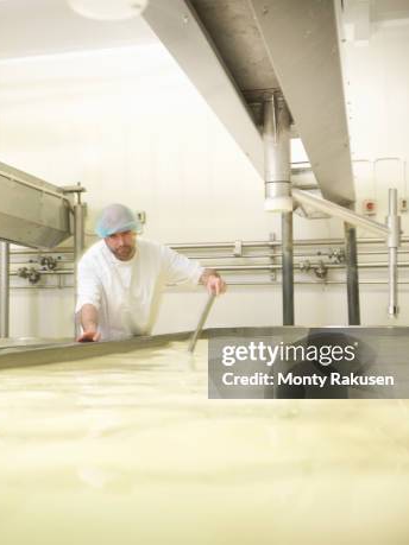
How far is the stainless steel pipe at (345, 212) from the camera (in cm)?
224.0
